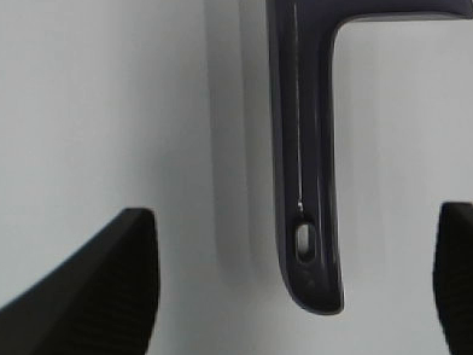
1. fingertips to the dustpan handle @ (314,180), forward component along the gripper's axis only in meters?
about 0.172 m
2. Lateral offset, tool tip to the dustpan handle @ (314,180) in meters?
right by 0.013 m
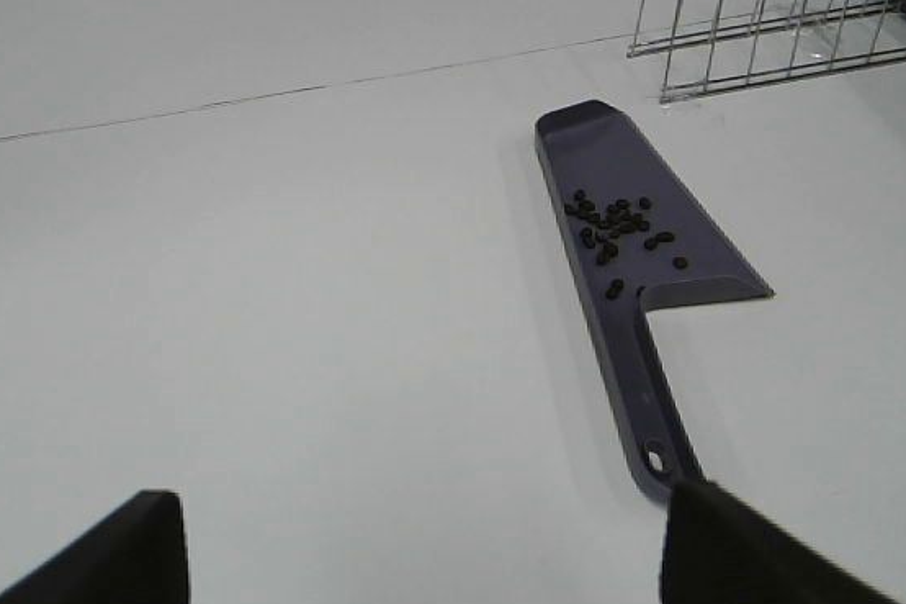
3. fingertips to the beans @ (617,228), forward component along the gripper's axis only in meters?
about 0.393 m
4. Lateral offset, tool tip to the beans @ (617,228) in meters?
right by 0.129 m
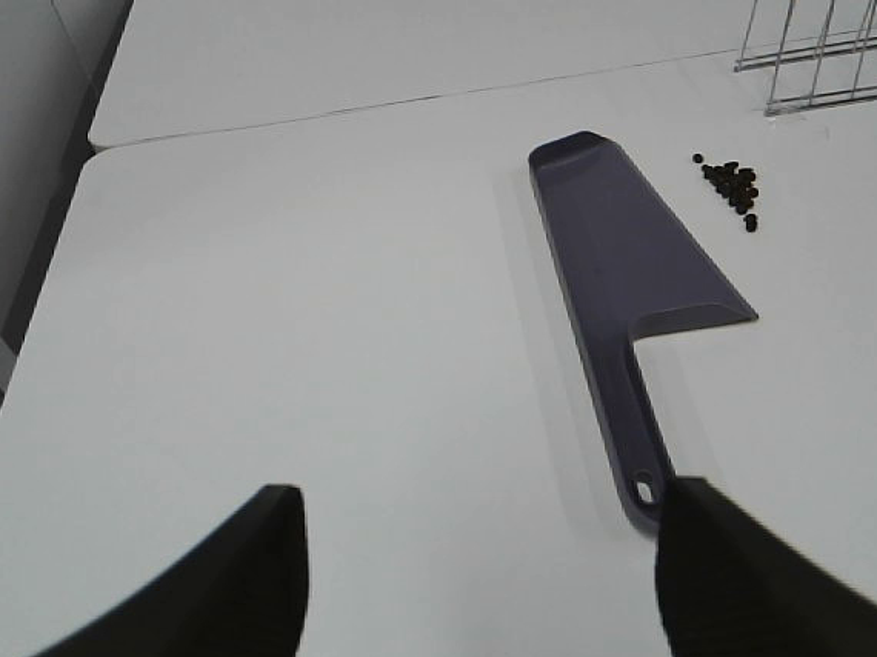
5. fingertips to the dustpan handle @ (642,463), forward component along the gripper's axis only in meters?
about 0.245 m
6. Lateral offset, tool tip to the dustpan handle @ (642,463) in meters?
right by 0.090 m
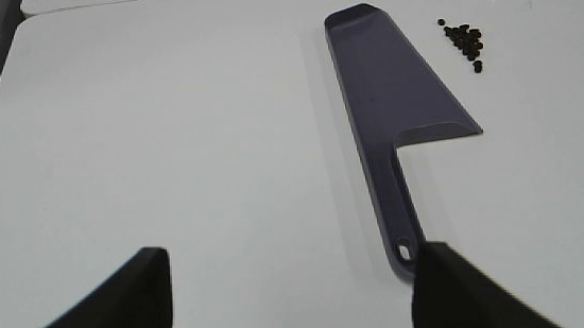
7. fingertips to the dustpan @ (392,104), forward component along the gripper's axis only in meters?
about 0.362 m
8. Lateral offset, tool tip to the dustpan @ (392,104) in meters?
right by 0.101 m
